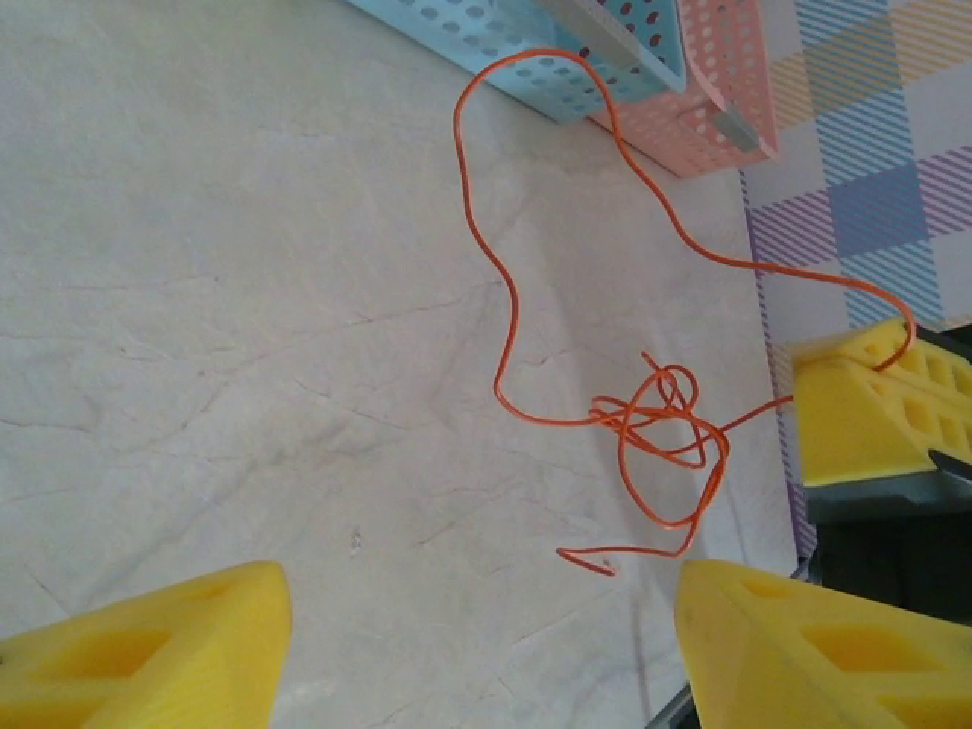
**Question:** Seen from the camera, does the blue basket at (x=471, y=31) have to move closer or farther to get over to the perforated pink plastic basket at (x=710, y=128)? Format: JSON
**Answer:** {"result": "farther"}

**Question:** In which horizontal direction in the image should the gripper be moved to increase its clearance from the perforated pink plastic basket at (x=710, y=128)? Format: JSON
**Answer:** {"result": "left"}

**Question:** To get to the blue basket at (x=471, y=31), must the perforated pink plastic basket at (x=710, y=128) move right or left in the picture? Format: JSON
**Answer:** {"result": "left"}

